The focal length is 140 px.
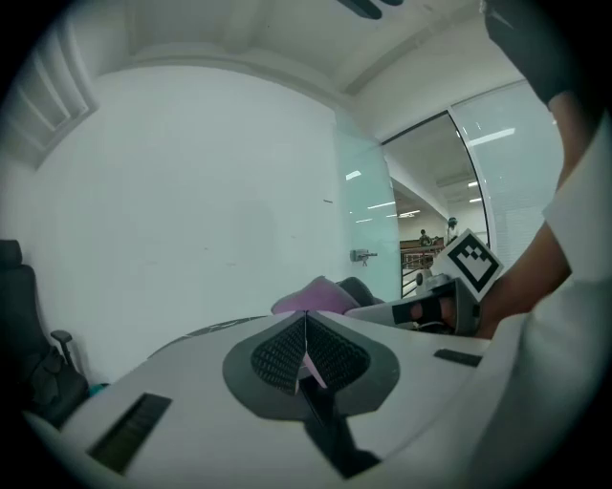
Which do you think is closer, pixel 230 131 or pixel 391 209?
pixel 230 131

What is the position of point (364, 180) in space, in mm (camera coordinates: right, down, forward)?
(574, -601, 1261)

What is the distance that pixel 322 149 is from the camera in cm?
105.1

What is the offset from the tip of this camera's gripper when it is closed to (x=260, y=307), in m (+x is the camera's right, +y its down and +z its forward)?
(-0.246, 0.296, 0.614)

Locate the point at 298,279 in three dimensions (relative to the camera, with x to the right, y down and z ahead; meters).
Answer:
(-0.036, 0.224, 0.856)

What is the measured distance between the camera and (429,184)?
2.740 m

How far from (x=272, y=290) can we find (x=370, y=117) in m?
2.335

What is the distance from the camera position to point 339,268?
1.019m

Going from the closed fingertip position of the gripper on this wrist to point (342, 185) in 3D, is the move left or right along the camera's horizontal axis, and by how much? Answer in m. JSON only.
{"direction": "right", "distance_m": 0.303}

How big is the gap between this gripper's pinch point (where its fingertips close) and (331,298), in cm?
7.0

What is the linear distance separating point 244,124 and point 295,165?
45.2 cm

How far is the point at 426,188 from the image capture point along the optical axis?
292.1 centimetres

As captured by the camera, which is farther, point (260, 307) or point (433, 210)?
point (433, 210)

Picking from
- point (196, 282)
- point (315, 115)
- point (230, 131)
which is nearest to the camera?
point (196, 282)

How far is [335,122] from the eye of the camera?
1166 millimetres

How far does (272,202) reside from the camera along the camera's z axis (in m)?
0.825

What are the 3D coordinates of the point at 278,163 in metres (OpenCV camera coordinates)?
(-0.169, -0.513, 0.863)

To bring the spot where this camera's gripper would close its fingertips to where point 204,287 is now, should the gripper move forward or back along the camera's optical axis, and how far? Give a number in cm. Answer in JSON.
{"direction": "forward", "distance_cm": 49.2}

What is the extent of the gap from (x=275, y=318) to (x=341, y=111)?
1946mm

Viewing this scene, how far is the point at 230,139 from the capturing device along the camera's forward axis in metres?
0.711

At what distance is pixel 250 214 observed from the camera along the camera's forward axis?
75.5 centimetres

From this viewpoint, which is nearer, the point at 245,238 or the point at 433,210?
the point at 245,238

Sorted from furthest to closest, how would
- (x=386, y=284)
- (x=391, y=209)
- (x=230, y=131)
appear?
(x=391, y=209) → (x=386, y=284) → (x=230, y=131)

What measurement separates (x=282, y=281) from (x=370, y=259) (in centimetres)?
80.1

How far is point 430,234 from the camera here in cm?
359.7

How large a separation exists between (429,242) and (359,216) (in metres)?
3.797

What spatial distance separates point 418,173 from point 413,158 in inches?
23.84
